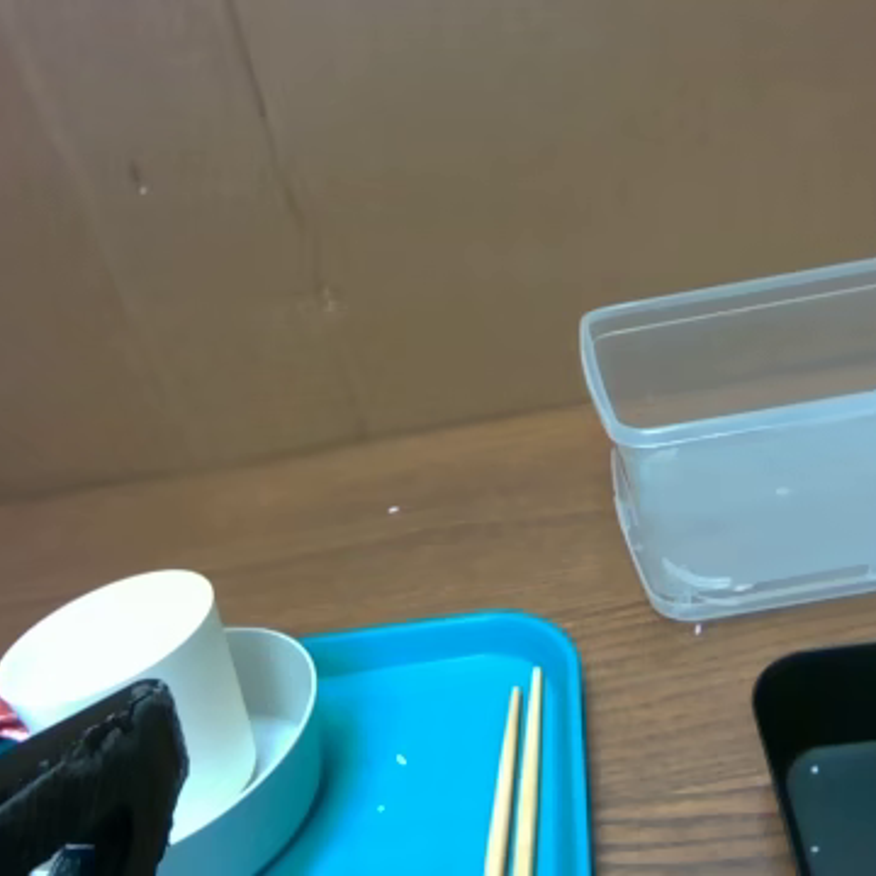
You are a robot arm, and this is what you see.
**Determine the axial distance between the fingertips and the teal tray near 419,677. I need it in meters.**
Approx. 0.218 m.

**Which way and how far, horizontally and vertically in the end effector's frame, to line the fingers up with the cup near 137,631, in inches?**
The alignment correction needed for the cup near 137,631 in the gripper frame is 6.1 in to the left and 4.6 in down.

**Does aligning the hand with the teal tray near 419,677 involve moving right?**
No.

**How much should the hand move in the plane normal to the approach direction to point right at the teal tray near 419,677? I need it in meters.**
Go 0.065 m to the left and 0.187 m down.

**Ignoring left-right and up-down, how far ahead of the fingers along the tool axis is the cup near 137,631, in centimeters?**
It's 16.1 cm.

